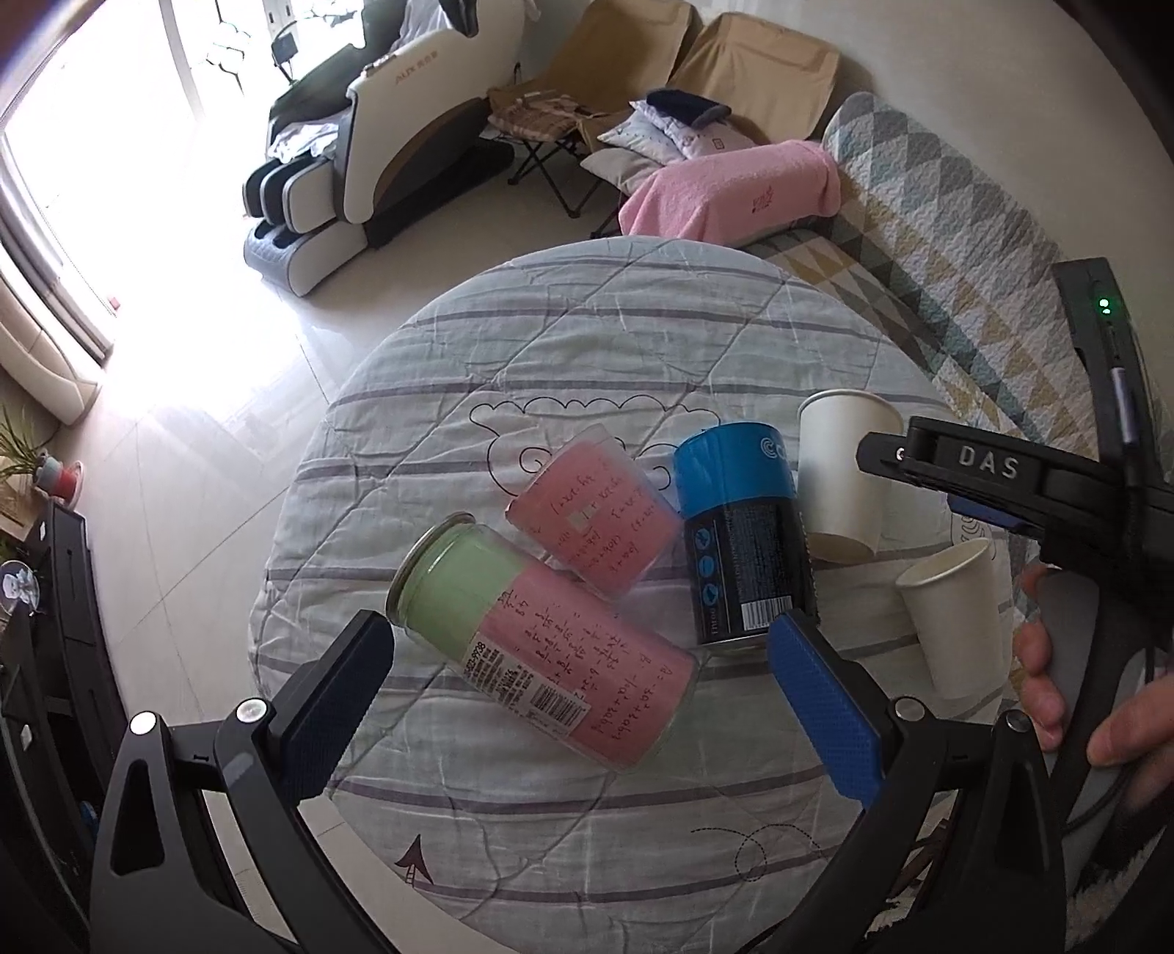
The pink cup at (593, 508) has a width of 6.6 cm.
